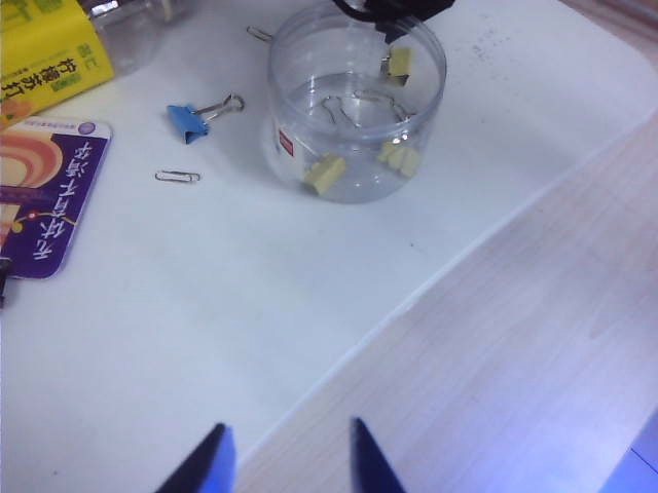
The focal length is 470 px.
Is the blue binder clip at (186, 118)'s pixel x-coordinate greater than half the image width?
no
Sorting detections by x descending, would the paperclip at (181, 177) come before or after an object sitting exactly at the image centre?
after
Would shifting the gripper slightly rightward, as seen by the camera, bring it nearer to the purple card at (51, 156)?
no
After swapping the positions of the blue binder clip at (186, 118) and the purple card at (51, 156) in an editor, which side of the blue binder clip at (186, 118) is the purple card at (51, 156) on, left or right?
right
